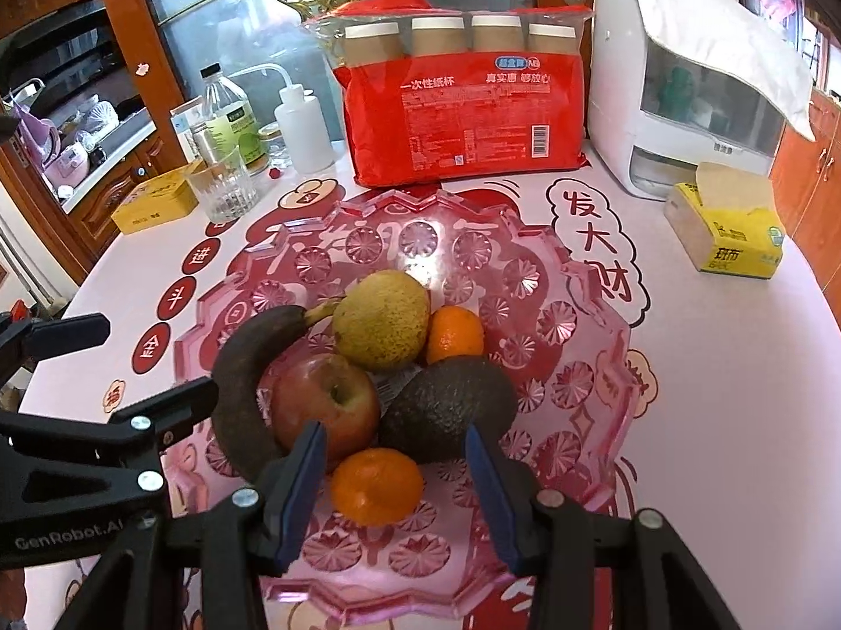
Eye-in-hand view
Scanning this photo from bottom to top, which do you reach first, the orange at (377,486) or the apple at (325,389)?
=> the orange
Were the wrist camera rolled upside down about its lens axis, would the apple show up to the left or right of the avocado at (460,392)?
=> right
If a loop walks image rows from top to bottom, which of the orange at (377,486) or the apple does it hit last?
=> the orange
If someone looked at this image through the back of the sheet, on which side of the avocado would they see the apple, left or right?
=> right
